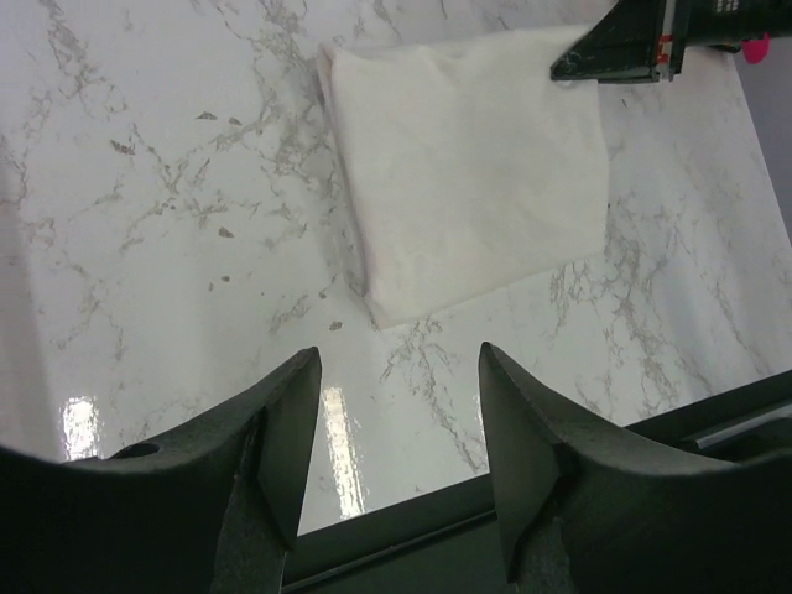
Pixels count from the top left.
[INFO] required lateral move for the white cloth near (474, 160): right
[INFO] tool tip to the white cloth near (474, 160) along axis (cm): 26.2
